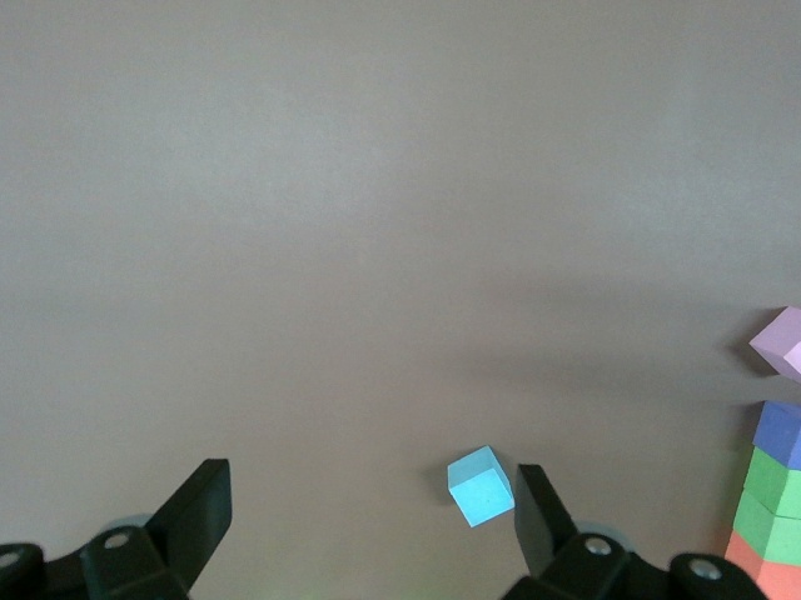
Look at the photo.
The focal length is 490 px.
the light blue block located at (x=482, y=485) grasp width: 6.9 cm
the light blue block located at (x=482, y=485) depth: 57.5 cm
